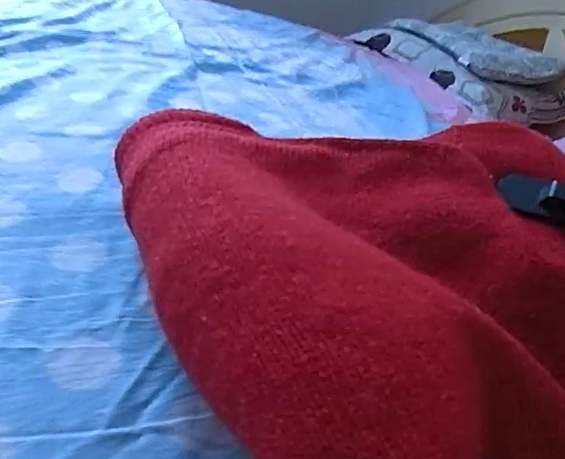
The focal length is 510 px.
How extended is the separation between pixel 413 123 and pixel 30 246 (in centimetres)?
58.0

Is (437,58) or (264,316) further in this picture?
(437,58)

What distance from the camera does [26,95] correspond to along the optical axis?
386mm

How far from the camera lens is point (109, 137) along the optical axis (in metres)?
0.354

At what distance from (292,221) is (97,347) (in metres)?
0.106

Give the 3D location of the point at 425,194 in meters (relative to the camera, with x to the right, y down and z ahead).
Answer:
(0.051, -0.014, 0.177)

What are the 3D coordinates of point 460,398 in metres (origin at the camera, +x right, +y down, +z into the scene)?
(0.038, 0.036, 0.099)

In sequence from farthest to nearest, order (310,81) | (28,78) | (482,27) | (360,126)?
(482,27) > (310,81) > (360,126) > (28,78)

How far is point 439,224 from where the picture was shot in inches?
6.45

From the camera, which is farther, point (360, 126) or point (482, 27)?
point (482, 27)

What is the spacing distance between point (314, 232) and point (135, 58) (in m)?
0.505

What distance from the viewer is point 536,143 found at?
0.199m

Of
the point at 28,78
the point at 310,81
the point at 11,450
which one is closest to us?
the point at 11,450

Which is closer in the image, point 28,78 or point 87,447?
point 87,447

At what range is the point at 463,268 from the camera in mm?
155

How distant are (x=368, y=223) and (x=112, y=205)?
0.551ft

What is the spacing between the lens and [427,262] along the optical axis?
0.158 metres

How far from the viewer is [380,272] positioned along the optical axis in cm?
11.9

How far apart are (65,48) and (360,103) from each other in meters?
0.393

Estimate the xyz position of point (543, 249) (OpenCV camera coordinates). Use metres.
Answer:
(0.087, 0.004, 0.155)

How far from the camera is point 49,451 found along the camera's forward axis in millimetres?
143

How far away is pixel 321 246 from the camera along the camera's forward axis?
0.403 ft

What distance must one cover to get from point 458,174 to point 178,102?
32.4 centimetres
